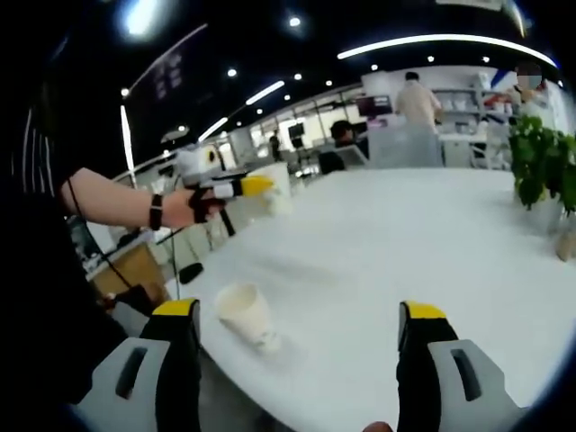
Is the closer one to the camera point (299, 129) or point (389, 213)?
point (389, 213)

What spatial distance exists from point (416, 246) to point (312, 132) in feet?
19.282

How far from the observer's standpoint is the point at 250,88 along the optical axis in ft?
12.408

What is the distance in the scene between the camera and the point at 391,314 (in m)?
0.258

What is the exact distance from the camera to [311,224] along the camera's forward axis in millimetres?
654

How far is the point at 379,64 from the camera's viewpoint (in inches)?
129.74

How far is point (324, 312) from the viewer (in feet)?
1.015

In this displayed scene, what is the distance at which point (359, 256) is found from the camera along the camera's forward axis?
425 millimetres

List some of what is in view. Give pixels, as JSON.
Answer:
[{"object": "plant", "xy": [544, 166]}]

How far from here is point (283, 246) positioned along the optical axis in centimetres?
57.2

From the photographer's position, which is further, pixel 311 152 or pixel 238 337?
pixel 311 152

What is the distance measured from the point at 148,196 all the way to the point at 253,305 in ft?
0.900

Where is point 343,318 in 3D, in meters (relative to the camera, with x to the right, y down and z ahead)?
(0.077, 0.168, 0.286)

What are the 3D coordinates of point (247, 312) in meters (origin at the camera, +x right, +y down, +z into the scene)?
(-0.064, 0.119, 0.217)

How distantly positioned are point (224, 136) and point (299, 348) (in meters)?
6.105

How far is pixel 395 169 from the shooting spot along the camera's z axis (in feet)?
3.317

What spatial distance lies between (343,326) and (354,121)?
581.0 cm

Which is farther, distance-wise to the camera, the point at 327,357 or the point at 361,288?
the point at 361,288
